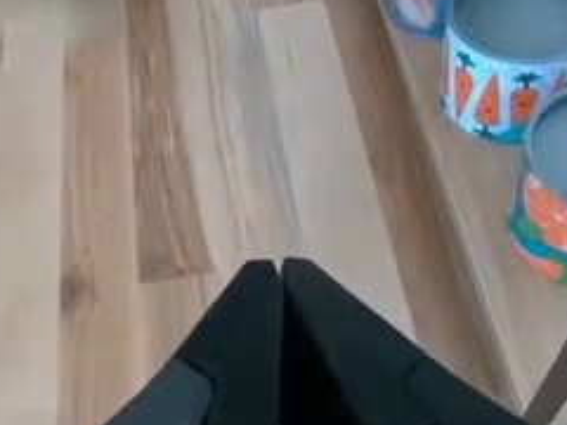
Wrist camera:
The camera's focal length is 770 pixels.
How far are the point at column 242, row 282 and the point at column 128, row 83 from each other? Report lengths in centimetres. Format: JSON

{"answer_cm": 40.4}

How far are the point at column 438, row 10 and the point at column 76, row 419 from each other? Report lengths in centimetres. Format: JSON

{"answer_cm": 27.1}

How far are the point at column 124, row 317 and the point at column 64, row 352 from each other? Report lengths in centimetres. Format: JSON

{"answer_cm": 3.5}

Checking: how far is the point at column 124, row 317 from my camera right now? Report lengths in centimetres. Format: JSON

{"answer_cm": 39.3}

